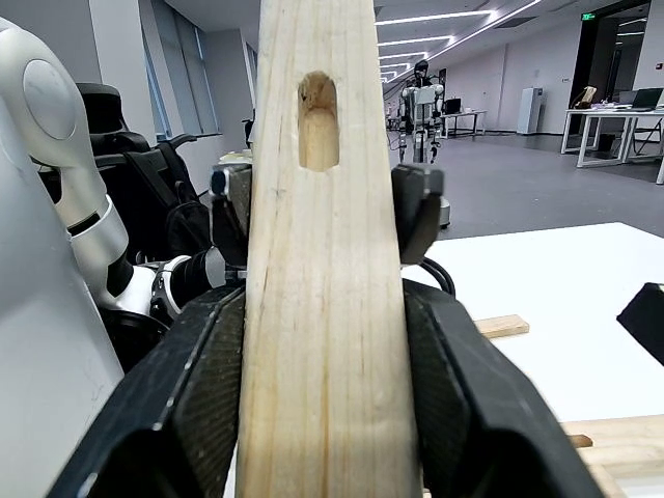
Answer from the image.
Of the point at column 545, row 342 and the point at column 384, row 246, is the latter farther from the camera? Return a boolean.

False

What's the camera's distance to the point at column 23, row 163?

Roughly 0.159 metres from the viewpoint.

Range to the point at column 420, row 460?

Estimated at 0.072 metres.

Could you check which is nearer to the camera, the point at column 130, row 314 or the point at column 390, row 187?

The point at column 390, row 187 is nearer.

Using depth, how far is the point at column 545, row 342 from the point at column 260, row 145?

About 0.391 metres.

